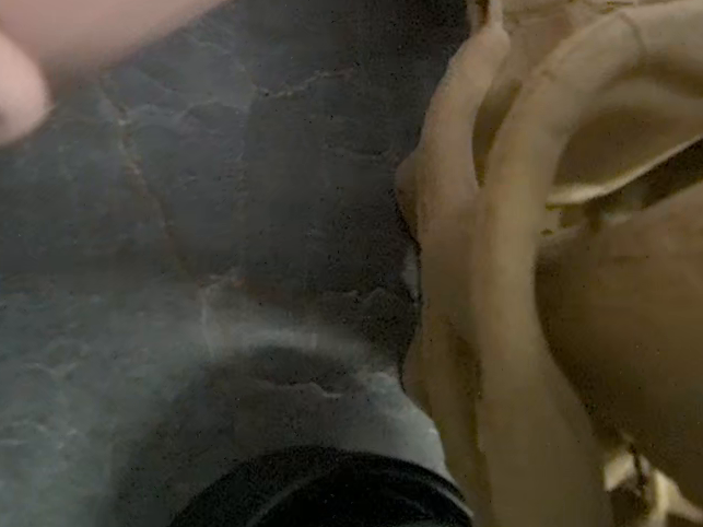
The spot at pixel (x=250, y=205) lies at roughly 16.0 centimetres from the camera.
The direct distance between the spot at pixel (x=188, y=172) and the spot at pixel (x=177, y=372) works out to 3.7 centimetres.
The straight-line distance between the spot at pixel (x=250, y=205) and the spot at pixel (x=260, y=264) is 1.2 centimetres.
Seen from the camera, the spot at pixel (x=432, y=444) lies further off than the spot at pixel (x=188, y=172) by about 4.1 centimetres.
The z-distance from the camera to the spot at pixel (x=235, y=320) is 15.7 centimetres.
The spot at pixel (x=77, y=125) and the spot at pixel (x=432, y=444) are 11.2 centimetres apart.
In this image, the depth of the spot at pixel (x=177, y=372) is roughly 14.7 centimetres.
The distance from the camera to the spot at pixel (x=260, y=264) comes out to 16.1 centimetres.
